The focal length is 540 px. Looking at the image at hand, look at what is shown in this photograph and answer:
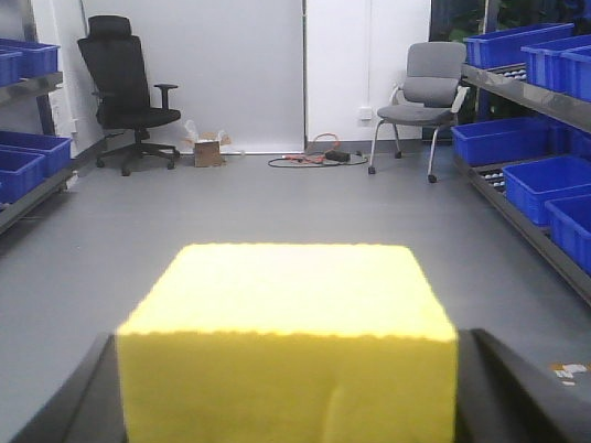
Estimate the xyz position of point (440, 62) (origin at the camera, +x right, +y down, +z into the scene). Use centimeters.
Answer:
(98.1, -108.2, 372.1)

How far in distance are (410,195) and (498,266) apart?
38.26 inches

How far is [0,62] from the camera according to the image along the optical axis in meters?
2.590

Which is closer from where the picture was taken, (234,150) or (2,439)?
(2,439)

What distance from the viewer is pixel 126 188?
3631 mm

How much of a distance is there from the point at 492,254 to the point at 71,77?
9.764 ft

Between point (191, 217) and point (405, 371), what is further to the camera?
point (191, 217)

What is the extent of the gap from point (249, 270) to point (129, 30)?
13.957 feet

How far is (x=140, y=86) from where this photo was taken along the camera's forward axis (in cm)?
399.9

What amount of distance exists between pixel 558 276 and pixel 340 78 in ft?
7.709

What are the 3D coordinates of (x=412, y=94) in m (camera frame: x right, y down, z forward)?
(0.819, -0.891, 3.827)

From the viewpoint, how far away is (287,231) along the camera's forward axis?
293.7cm

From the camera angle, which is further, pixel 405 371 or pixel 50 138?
pixel 50 138

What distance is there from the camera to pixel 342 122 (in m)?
4.192

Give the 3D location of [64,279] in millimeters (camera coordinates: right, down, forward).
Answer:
(-1022, 257, 2421)

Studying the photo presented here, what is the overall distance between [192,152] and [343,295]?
4.318m

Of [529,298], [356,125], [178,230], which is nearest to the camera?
[529,298]

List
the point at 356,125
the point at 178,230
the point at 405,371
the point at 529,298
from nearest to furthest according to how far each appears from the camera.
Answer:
the point at 405,371 < the point at 529,298 < the point at 178,230 < the point at 356,125

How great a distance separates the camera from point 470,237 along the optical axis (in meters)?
2.715

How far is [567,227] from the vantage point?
2.035m

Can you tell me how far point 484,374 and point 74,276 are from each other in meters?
2.573

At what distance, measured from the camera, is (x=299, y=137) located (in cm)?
424.6

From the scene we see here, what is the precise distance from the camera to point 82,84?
3.905m
